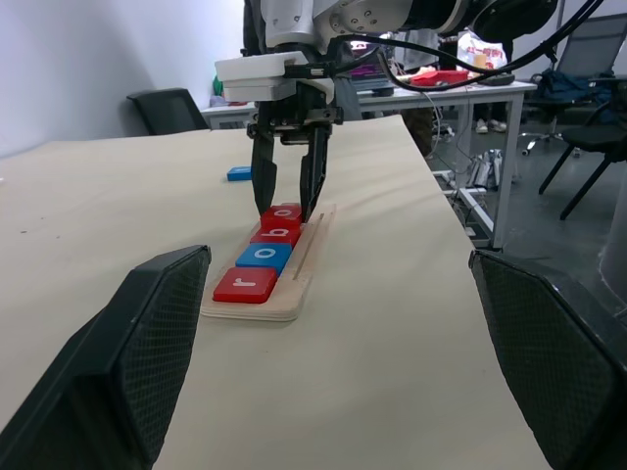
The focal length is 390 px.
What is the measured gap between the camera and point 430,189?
345 millimetres

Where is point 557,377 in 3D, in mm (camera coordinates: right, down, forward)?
(43, 24, 66)

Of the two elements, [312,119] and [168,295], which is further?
[312,119]

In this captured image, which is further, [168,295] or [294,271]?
[294,271]

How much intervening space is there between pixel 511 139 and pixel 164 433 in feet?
5.030

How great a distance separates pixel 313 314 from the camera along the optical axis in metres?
0.202

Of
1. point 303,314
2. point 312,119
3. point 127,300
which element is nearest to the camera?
point 127,300

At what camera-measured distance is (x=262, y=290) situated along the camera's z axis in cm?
20.5

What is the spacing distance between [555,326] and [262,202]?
24.4 cm

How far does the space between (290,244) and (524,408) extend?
190 mm

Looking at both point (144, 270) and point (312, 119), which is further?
point (312, 119)

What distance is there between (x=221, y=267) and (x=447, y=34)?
0.833 feet

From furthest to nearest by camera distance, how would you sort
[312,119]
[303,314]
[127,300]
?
1. [312,119]
2. [303,314]
3. [127,300]

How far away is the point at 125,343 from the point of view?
0.059 meters

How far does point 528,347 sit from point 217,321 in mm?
159

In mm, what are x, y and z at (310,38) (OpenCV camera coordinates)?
(-1, -142, 272)

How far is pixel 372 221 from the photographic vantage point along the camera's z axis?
0.959ft

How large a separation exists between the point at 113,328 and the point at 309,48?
0.265m

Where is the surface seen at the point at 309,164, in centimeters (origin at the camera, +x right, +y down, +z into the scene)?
(-0.2, -5.2, 27.6)

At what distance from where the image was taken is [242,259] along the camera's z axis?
0.785ft

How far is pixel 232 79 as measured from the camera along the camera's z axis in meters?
0.249

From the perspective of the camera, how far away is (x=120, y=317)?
0.206 ft

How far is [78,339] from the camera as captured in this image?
60mm
